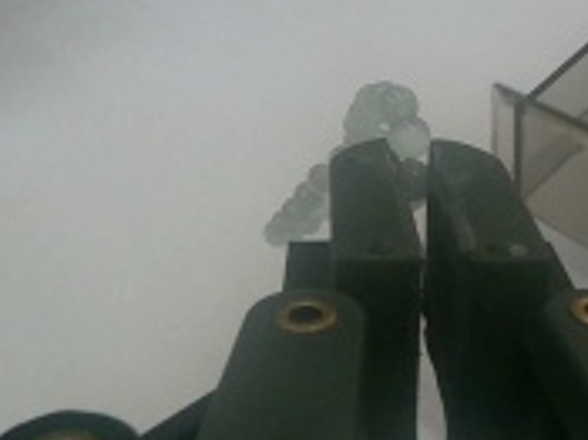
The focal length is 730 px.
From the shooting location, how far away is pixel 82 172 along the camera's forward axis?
11.46 inches

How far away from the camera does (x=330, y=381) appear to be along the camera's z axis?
0.214 feet

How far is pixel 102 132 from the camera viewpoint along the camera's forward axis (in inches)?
12.10

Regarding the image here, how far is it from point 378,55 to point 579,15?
0.090m

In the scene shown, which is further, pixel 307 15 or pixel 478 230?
pixel 307 15

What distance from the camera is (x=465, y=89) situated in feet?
0.940

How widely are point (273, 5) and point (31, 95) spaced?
11.9 centimetres

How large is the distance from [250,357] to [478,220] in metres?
0.033

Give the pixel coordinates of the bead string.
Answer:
(378, 109)

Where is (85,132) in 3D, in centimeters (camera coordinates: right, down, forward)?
(-8.5, -3.6, 30.9)

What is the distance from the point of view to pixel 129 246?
26.0cm

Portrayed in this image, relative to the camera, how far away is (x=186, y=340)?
0.748 ft

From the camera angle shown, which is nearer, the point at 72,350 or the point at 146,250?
the point at 72,350

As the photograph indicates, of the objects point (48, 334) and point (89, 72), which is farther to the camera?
point (89, 72)

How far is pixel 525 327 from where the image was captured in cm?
7.6

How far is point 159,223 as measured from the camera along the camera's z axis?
0.869ft

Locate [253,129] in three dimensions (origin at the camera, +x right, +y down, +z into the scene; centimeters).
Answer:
(-1.5, -3.6, 29.2)

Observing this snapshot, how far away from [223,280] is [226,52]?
0.433ft
